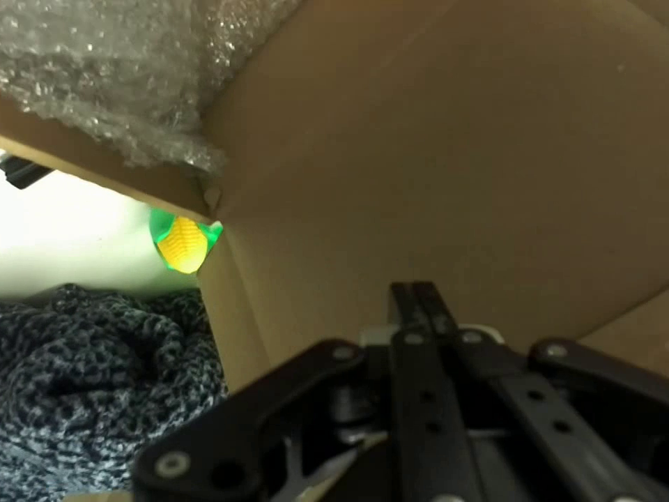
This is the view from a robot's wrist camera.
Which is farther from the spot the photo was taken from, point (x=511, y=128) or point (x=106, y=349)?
point (x=106, y=349)
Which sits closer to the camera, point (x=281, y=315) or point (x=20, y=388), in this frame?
point (x=281, y=315)
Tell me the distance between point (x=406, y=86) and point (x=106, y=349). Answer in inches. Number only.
11.5
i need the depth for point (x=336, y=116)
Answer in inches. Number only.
10.6
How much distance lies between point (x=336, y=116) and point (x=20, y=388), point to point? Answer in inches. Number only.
11.5
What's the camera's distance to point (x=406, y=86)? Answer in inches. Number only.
9.7
